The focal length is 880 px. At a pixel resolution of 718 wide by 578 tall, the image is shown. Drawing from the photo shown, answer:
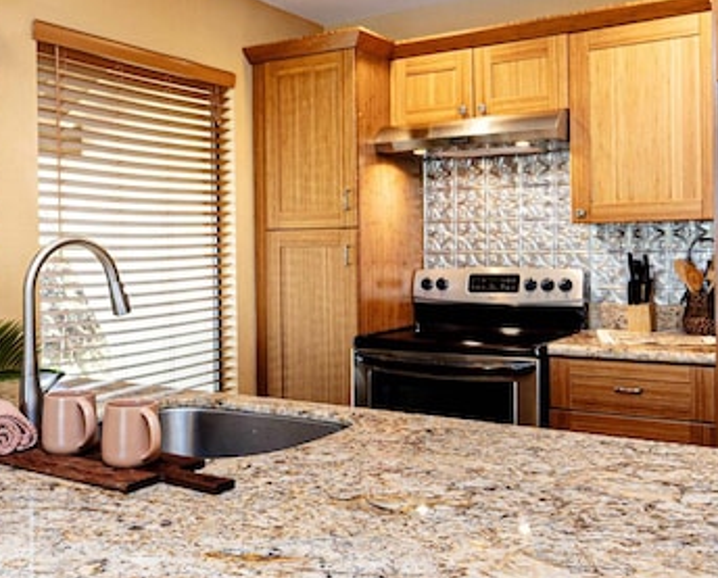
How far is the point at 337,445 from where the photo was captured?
159 cm

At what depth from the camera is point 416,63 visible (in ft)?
12.9

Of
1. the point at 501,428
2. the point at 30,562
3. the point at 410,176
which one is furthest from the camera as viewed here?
the point at 410,176

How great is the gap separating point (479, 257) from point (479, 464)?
2706mm

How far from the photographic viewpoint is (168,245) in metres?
3.49

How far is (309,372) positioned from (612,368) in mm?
1286

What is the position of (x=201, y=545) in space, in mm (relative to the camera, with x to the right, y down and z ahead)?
(-192, 312, 1048)

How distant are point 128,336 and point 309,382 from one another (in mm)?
885

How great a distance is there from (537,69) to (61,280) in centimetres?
207

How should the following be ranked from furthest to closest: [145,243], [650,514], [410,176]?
[410,176] > [145,243] > [650,514]

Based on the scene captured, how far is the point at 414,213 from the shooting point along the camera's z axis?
4.20 meters

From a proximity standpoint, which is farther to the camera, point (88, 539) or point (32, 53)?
point (32, 53)

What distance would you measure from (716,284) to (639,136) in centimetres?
77

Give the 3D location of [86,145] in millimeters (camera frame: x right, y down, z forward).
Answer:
(-974, -513, 3104)

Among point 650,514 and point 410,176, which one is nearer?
point 650,514

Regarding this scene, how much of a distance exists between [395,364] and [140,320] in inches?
39.6

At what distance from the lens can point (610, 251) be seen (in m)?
3.81

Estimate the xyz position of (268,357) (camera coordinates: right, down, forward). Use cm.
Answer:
(-41, 31, 392)

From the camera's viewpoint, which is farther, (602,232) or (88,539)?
(602,232)

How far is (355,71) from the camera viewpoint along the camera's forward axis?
3.76m

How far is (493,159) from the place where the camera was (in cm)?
406

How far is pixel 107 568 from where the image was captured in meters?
0.97

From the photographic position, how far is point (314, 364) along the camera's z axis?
3.80 metres
